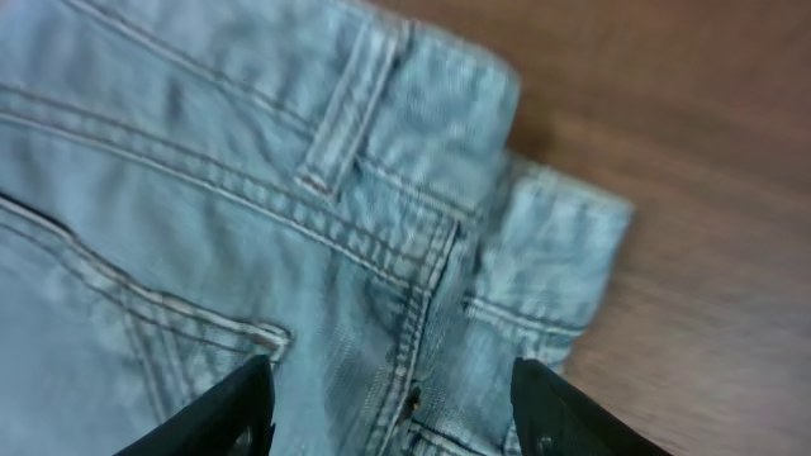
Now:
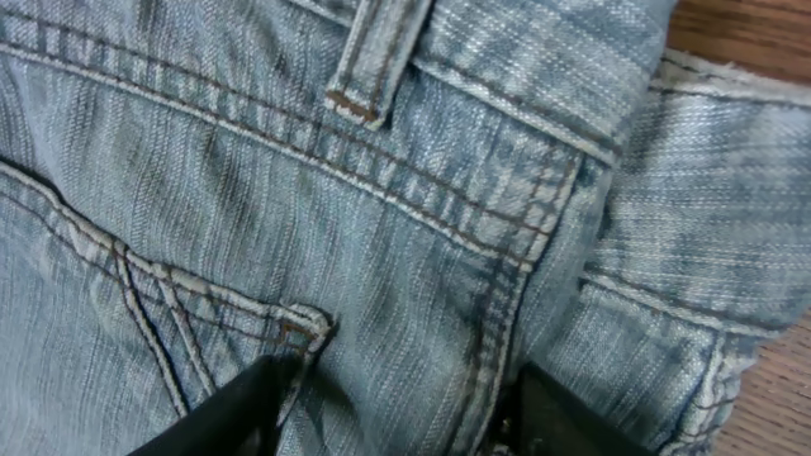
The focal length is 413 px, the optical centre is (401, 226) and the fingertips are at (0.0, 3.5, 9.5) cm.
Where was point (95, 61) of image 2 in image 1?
[123, 142]
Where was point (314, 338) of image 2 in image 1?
[277, 350]
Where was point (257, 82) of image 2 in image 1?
[247, 165]
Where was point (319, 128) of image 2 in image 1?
[290, 198]
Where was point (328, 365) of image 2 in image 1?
[287, 369]
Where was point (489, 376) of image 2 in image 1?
[404, 371]
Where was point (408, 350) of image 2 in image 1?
[347, 354]
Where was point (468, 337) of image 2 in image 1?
[389, 344]
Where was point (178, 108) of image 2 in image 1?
[185, 178]
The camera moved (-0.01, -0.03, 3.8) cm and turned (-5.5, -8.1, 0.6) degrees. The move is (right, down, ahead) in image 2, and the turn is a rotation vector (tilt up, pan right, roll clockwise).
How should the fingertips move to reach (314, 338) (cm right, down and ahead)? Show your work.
Same point in image 1: (277, 350)
Lens distortion: small
With the camera's turn undone = (277, 350) rotated by (5.5, 8.1, -0.6) degrees = (342, 306)
Parallax in y = 306 - 338 = -32 px
Pixels from centre = 306 - 226 = 80 px
Depth = (focal length * move down - pixels from centre * move ahead) / parallax = (413 * (-0.03) - 80 * 3.8) / (-32) = (-12.39 - 304) / (-32) = -316.39 / (-32) = 9.9 cm
Right of the camera = (x - centre x) * depth / focal length = (314 - 401) * 9.9 / 413 = -2.1 cm
Down from the camera = (y - centre y) * depth / focal length = (338 - 226) * 9.9 / 413 = 2.7 cm
Offset = (right, down, depth) - fingertips = (-2.1, 2.7, 9.9) - (0.0, 3.5, 9.5) = (-2.1, -0.8, 0.4) cm
Between the fingers? maybe
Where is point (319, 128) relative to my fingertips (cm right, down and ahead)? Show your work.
Same point in image 1: (290, 198)
Lens distortion: small
With the camera's turn undone = (290, 198) rotated by (5.5, 8.1, -0.6) degrees = (349, 160)
Parallax in y = 160 - 128 = 32 px
Pixels from centre = 160 - 226 = -66 px
Depth = (focal length * move down - pixels from centre * move ahead) / parallax = (413 * (-0.03) - (-66) * 3.8) / 32 = (-12.39 - (-250.8)) / 32 = 238.41 / 32 = 7.5 cm
Right of the camera = (x - centre x) * depth / focal length = (319 - 401) * 7.5 / 413 = -1.5 cm
Down from the camera = (y - centre y) * depth / focal length = (128 - 226) * 7.5 / 413 = -1.8 cm
Offset = (right, down, depth) - fingertips = (-1.5, -1.8, 7.5) - (0.0, 3.5, 9.5) = (-1.5, -5.3, -2.0) cm
Between the fingers? no
